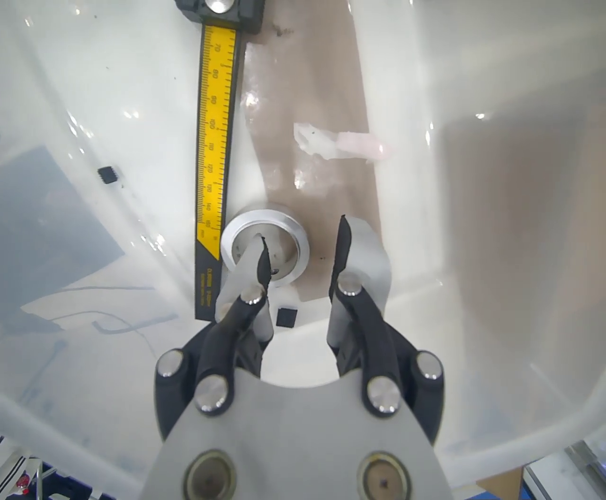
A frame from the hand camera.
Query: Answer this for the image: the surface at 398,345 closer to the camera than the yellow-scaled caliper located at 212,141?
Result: yes
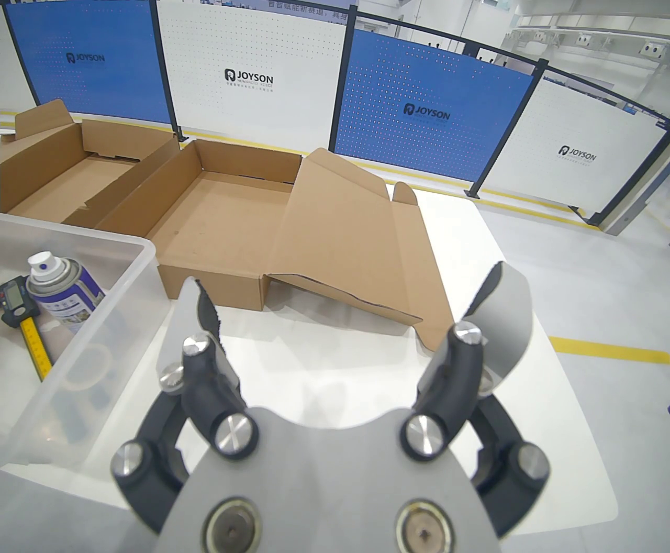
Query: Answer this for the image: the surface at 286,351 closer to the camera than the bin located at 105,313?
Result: no
